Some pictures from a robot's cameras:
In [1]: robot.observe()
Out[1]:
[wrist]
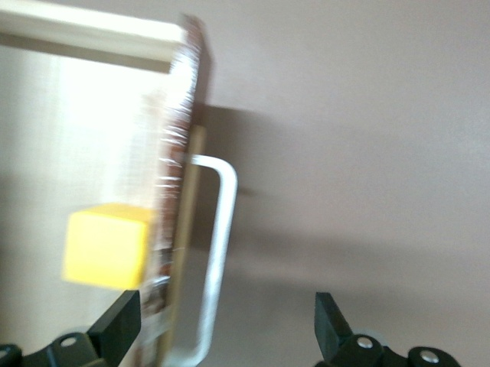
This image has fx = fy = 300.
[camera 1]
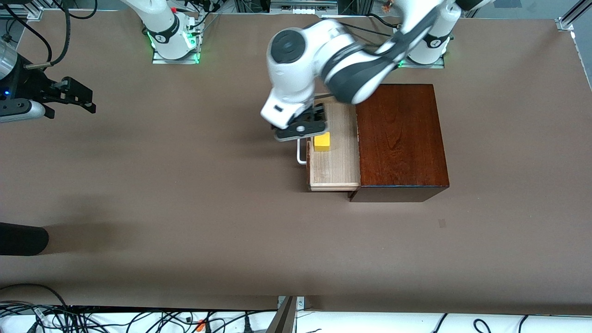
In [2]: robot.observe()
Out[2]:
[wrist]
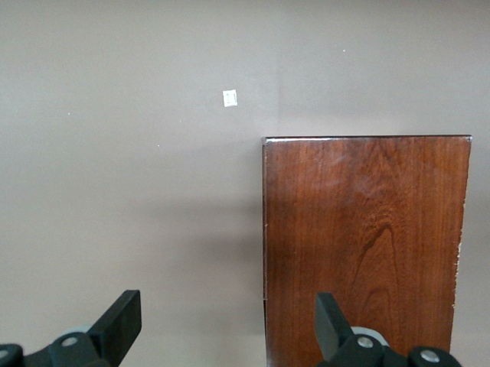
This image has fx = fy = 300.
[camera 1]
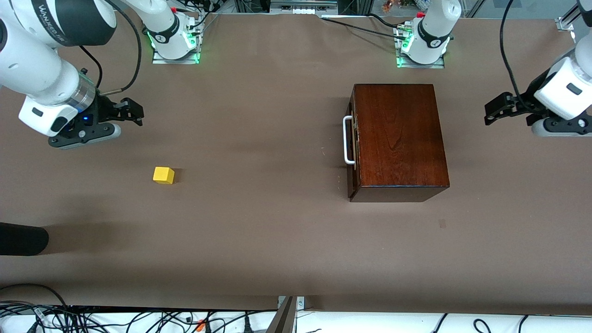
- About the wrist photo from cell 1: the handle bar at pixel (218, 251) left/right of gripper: Left.
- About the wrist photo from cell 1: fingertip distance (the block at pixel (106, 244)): 9.9cm.
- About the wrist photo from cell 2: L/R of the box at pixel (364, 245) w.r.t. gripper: Right.
